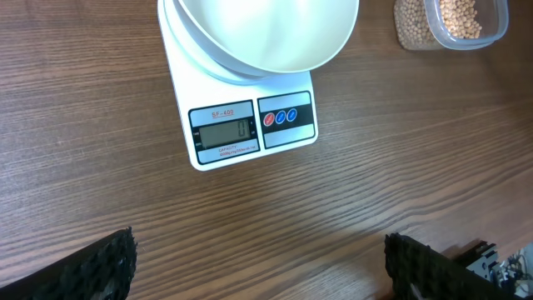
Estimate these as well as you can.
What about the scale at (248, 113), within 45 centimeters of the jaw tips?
yes

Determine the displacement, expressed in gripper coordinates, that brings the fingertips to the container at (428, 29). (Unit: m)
0.212 meters right; 0.060 meters up; 0.316 meters forward

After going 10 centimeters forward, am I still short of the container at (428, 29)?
yes

